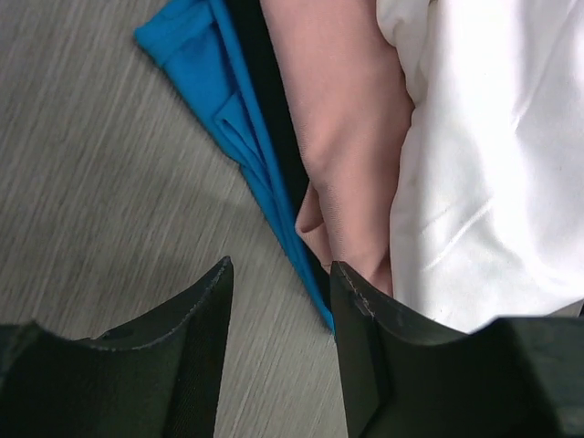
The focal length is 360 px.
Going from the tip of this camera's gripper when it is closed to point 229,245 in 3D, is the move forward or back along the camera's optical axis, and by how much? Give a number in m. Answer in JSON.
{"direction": "forward", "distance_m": 0.048}

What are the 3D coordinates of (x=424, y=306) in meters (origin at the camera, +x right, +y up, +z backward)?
(0.055, -0.035, -0.148)

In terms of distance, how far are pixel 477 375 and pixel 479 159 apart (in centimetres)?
11.5

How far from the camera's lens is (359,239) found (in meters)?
0.162

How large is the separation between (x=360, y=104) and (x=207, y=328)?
4.32 inches

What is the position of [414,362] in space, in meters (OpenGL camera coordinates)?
(0.018, -0.021, -0.052)

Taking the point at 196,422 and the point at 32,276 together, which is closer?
the point at 196,422

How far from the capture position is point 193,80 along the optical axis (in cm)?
16.7

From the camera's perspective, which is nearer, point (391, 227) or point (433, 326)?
point (433, 326)

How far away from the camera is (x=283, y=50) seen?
14.4 cm

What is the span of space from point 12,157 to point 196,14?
10.4cm

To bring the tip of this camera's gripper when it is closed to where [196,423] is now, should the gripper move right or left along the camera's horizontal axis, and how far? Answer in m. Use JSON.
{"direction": "left", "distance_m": 0.019}

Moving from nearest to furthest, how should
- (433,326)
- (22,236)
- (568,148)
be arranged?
(433,326)
(568,148)
(22,236)

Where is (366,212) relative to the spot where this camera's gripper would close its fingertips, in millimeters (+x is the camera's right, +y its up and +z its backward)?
(36, 22, -10)

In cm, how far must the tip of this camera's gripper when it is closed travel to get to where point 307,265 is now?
4.9

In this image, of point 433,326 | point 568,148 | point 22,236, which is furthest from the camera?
point 22,236

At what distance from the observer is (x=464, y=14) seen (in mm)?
123

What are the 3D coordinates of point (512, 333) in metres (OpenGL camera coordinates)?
(0.022, -0.011, -0.035)

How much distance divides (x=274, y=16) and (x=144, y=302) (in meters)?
0.148

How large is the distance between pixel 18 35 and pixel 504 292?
233 mm

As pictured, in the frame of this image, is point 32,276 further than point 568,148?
Yes

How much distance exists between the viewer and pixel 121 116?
0.170 metres

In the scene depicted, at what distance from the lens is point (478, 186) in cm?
13.9

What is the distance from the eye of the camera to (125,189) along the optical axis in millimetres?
175

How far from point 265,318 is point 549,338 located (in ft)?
0.616

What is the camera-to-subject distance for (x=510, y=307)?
15.2cm

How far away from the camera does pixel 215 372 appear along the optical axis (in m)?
0.103
